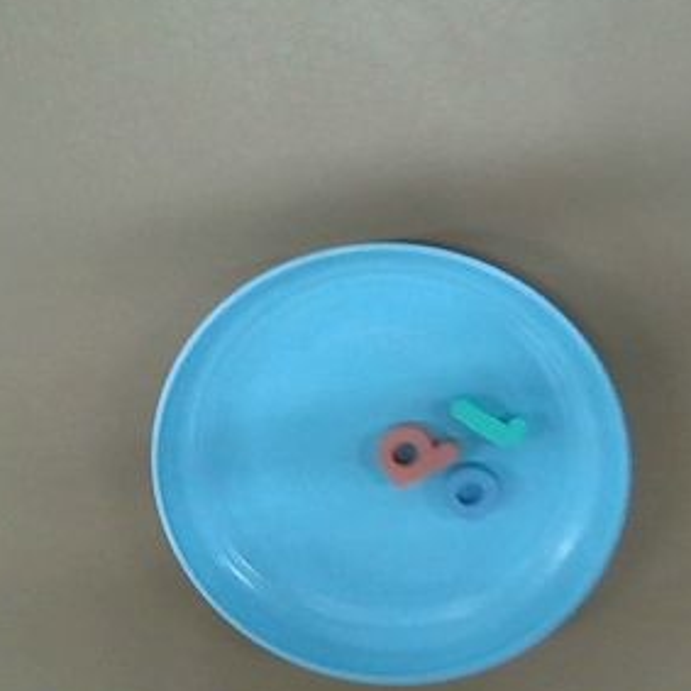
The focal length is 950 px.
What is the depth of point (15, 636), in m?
0.46
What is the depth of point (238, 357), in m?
0.39
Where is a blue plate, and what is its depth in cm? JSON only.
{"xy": [355, 575], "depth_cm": 42.4}
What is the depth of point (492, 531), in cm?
41.3
